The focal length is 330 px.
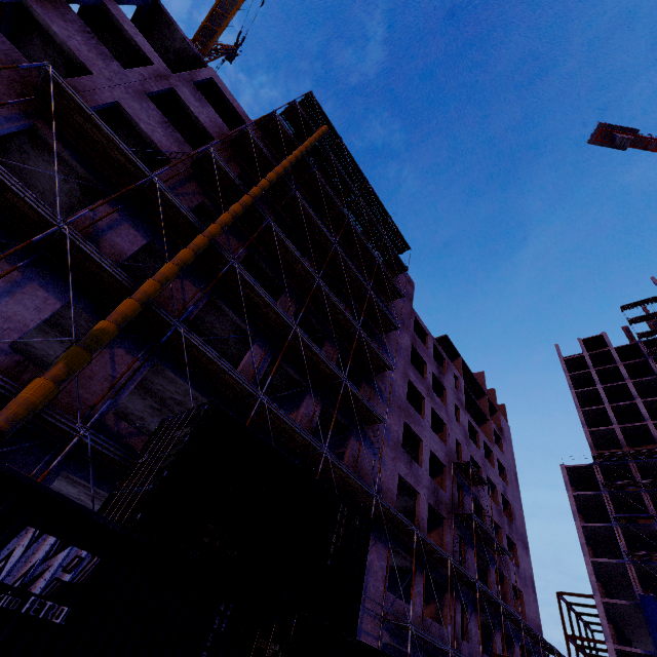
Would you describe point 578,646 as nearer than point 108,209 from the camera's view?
No

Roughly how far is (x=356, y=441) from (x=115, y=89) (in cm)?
2037

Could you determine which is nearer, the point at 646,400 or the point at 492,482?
the point at 492,482

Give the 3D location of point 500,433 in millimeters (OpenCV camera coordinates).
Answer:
(22262, 13623, 42531)

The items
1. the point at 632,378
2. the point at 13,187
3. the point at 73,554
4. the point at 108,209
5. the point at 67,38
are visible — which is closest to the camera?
the point at 73,554

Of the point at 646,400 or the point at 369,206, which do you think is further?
the point at 646,400

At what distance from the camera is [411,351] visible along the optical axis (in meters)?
31.0

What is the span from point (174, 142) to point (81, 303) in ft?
31.3

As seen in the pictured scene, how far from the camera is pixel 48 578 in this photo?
4.34m

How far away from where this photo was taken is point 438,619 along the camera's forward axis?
20688 millimetres

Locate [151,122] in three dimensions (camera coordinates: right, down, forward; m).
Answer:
(-8.01, -9.31, 14.85)

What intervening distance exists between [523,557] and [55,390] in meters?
43.7

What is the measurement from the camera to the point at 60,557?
14.7 feet

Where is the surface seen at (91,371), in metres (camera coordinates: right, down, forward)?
(-7.20, 1.30, 9.99)

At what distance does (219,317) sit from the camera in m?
16.1

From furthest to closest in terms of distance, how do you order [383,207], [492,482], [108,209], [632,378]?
[632,378], [492,482], [383,207], [108,209]

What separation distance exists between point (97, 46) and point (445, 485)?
33.2 meters

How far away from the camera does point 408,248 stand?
108ft

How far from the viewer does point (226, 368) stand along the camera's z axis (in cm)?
1184

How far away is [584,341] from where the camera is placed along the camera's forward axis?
6600 cm

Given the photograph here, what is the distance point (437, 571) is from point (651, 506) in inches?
1515

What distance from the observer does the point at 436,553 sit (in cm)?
1956

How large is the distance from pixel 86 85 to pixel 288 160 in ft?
29.9
